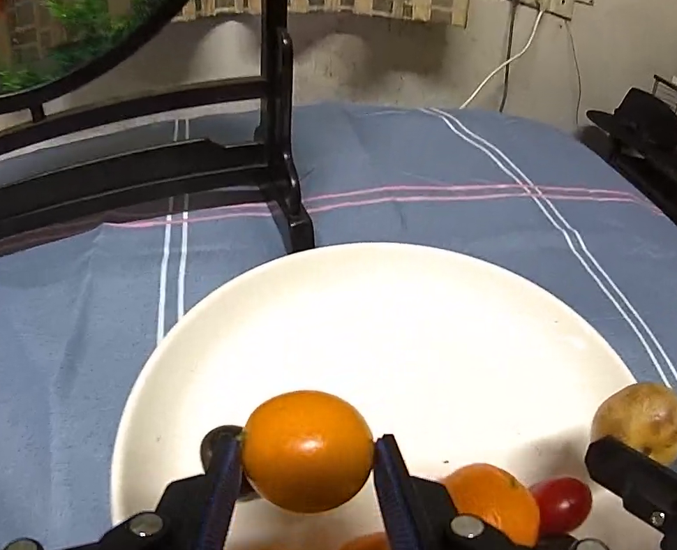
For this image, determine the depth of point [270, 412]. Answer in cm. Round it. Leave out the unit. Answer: 11
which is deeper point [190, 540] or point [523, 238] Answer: point [523, 238]
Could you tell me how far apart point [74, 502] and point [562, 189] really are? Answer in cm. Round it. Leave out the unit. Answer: 45
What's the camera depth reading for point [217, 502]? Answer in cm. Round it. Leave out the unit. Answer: 8
